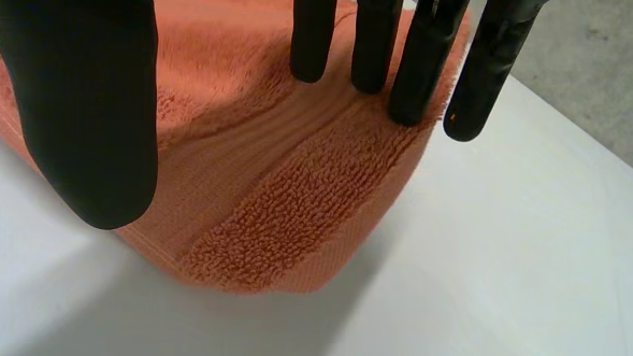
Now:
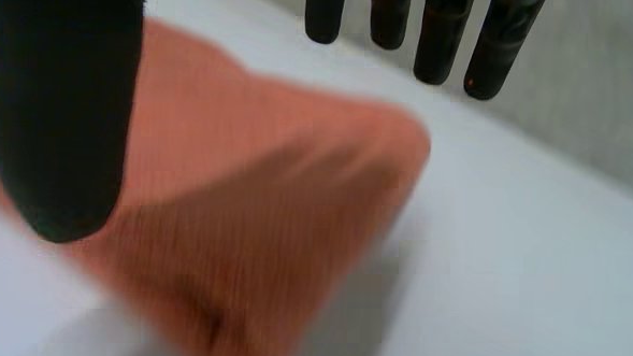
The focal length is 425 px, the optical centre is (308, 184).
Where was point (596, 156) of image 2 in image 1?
[537, 75]
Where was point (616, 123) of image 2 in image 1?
[558, 46]
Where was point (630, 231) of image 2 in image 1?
[534, 126]
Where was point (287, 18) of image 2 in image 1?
out of view
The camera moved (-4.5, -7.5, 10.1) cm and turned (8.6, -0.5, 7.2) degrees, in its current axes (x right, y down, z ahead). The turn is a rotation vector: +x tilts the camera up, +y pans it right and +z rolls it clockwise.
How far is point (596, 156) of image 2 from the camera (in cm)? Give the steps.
Match in image 1: (537, 75)
Lens distortion: small
Without the rotation = (537, 75) rotated by (-8.6, 0.5, -7.2) degrees = (523, 113)
Parallax in x = 523 - 596 = -73 px
Pixels from centre = 523 - 308 = 215 px
Depth = (focal length * move right - pixels from centre * move ahead) / parallax = (425 * (-4.5) - 215 * 10.1) / (-73) = (-1912.5 - 2171.5) / (-73) = -4084 / (-73) = 55.9 cm
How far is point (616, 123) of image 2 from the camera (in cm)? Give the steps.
Match in image 1: (558, 46)
Lens distortion: small
Without the rotation = (558, 46) rotated by (-8.6, 0.5, -7.2) degrees = (538, 84)
Parallax in x = 538 - 616 = -78 px
Pixels from centre = 538 - 308 = 230 px
Depth = (focal length * move right - pixels from centre * move ahead) / parallax = (425 * (-4.5) - 230 * 10.1) / (-78) = (-1912.5 - 2323) / (-78) = -4235.5 / (-78) = 54.3 cm
